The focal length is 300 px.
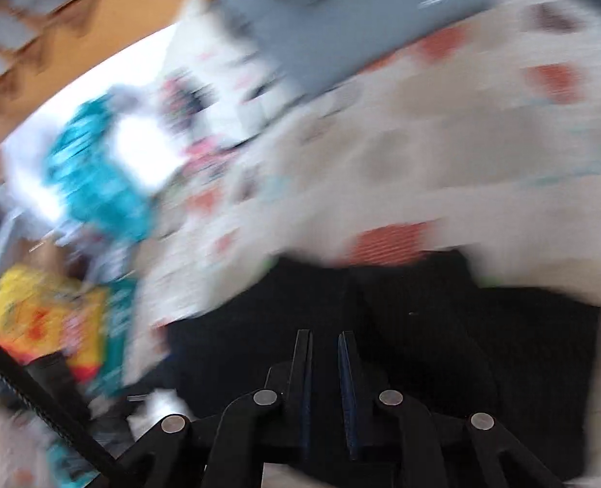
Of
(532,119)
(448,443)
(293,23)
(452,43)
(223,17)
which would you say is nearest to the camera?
(448,443)

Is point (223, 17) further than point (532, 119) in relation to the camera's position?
Yes

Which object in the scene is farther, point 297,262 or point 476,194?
point 297,262

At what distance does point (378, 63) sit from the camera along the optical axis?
1.259ft

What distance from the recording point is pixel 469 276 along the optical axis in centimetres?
18.3

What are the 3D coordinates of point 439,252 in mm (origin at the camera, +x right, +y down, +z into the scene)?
(106, 5, 212)

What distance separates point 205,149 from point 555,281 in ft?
2.128

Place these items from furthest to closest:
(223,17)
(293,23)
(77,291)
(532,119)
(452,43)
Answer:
(77,291)
(223,17)
(293,23)
(452,43)
(532,119)

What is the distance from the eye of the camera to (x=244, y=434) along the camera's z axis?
2.39 inches

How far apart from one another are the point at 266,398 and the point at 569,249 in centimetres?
19.9

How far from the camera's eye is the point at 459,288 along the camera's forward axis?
7.09 inches

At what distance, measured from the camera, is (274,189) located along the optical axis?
469 millimetres

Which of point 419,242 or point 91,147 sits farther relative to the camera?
point 91,147

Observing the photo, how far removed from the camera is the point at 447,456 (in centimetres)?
5.7

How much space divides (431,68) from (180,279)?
613 millimetres

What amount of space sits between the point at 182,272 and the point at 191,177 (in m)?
0.331

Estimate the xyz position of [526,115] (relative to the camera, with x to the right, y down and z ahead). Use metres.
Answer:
(0.196, -0.119, 0.189)

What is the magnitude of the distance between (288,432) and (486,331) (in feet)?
0.486

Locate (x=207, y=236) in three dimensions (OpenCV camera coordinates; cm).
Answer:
(-19.4, -1.7, 60.4)

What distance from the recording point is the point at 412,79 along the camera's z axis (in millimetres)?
313

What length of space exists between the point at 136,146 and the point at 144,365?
0.600m

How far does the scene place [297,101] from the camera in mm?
525

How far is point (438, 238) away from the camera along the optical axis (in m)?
0.219
